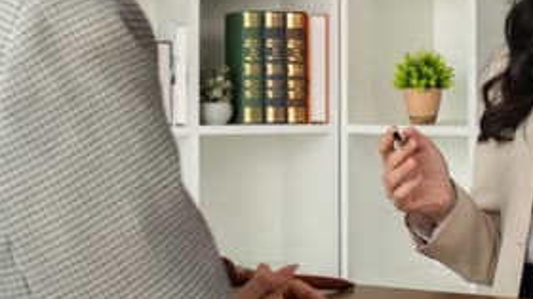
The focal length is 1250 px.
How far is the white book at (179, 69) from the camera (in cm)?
354.5
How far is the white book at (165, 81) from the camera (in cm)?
355.9
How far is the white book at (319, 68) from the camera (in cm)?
366.2
